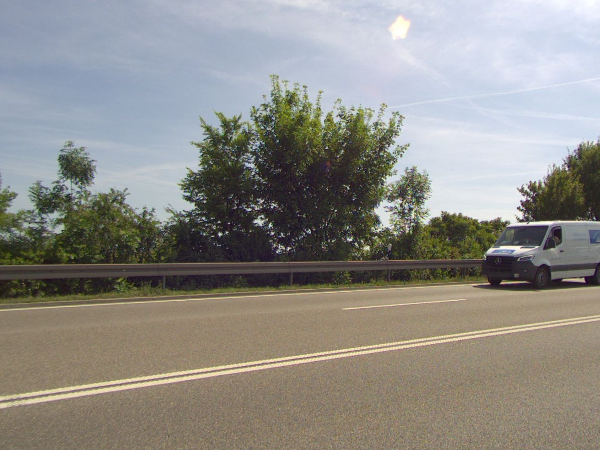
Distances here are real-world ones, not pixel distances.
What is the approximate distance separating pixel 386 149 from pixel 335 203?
9.70ft

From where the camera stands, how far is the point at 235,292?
474 inches

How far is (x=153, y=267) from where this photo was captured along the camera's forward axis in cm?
1164

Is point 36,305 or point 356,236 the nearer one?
point 36,305

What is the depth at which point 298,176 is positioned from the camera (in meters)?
17.5

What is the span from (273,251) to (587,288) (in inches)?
419

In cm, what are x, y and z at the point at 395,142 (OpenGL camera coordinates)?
(372, 311, -1792)

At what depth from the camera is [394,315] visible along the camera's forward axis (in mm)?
8841

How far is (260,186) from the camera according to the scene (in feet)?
54.7

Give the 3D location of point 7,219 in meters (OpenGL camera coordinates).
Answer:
(-8.58, 0.14, -12.87)

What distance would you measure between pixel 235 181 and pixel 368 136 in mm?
5384

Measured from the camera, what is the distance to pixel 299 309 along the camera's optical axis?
30.2ft

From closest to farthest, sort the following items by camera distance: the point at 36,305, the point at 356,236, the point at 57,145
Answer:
1. the point at 36,305
2. the point at 57,145
3. the point at 356,236

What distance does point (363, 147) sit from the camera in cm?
1854

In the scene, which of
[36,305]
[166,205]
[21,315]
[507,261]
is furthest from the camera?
[507,261]

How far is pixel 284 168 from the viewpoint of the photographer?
16.7 meters

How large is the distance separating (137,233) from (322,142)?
8.74 meters

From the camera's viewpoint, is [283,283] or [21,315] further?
[283,283]

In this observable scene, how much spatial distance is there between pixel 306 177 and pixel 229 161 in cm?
302

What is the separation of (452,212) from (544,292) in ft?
34.9

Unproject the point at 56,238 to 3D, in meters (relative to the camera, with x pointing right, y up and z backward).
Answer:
(-6.91, -0.38, -12.54)

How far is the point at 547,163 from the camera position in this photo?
98.0 ft

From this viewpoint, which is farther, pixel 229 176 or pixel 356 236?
pixel 356 236
